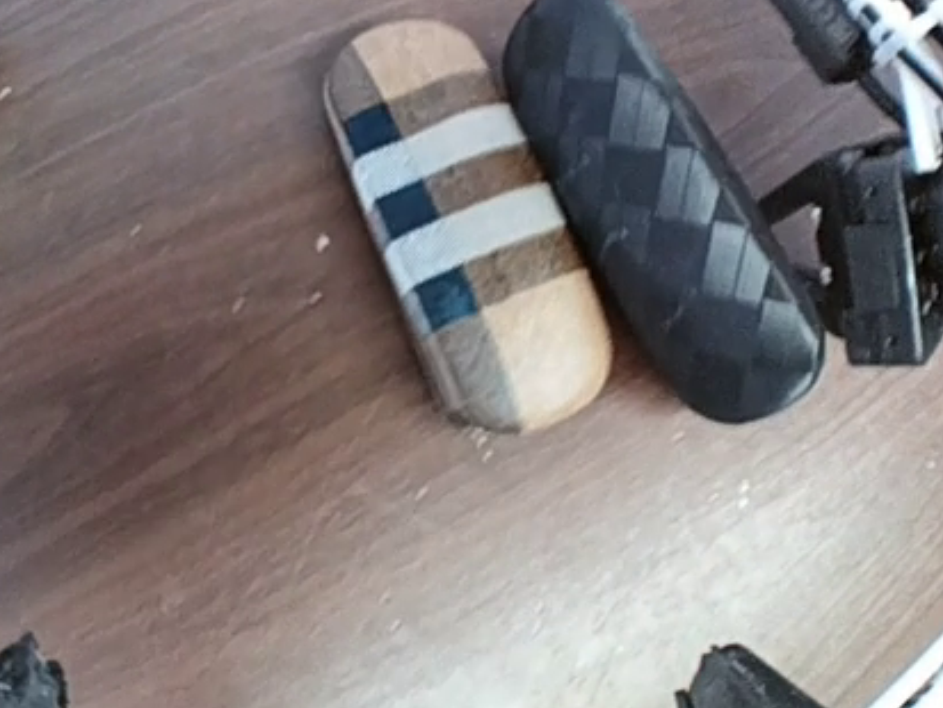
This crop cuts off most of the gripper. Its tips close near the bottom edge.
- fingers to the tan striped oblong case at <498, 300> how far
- 0.167 metres.
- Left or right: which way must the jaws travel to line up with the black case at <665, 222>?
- Right.
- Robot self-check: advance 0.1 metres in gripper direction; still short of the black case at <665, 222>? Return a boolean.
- True
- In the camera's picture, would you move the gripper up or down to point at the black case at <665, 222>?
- Up.
